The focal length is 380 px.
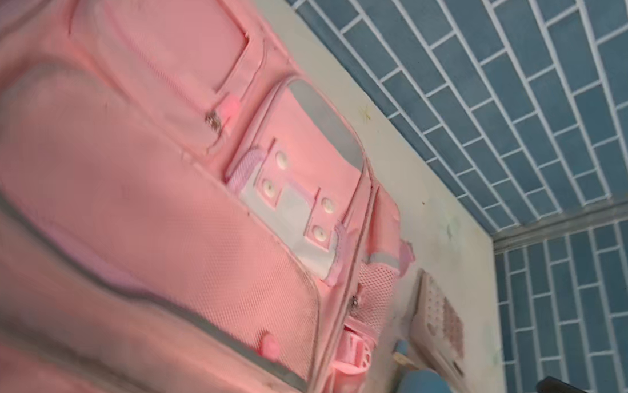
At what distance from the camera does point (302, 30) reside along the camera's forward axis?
1.720 ft

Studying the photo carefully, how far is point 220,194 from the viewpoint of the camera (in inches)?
10.27

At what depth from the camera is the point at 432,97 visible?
639 millimetres

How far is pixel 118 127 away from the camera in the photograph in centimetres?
22.4

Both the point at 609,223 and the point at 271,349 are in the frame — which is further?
the point at 609,223

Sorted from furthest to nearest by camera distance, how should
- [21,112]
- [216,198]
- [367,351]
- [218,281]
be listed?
1. [367,351]
2. [216,198]
3. [218,281]
4. [21,112]

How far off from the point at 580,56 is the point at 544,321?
465 millimetres

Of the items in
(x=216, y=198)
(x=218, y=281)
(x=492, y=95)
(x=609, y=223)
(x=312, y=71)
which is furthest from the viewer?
(x=609, y=223)

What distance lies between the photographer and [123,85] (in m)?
0.246

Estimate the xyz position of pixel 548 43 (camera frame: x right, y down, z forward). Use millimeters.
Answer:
(311, -181, 555)

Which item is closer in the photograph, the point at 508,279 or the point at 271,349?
the point at 271,349

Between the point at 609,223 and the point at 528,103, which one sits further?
the point at 609,223

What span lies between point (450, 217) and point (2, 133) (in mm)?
661

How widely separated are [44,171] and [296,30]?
38.8 centimetres

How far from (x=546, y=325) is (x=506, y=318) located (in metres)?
0.080

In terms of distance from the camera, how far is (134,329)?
0.576ft

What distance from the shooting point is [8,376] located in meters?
0.142

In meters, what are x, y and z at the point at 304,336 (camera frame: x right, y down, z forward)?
(-0.007, 0.097, 0.269)

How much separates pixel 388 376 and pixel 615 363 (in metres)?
0.503

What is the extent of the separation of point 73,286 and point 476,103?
0.618 metres

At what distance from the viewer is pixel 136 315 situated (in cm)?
17.8

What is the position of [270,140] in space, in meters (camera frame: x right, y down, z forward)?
(-0.037, -0.040, 0.342)

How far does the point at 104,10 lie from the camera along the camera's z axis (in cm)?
25.7
